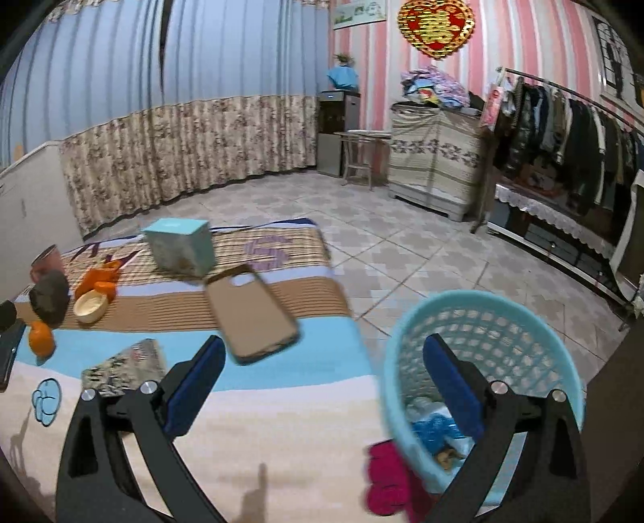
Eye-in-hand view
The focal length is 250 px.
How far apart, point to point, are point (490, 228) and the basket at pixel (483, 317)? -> As the crow flies, point (490, 228) to the basket at pixel (483, 317) is 181.8cm.
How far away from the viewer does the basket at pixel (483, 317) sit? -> Seen from the camera, the basket at pixel (483, 317) lies at a depth of 27.4cm.
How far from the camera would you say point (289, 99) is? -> The photo places point (289, 99) at a depth of 235.2cm.
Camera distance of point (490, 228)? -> In this image, the depth of point (490, 228) is roughly 164.9cm.
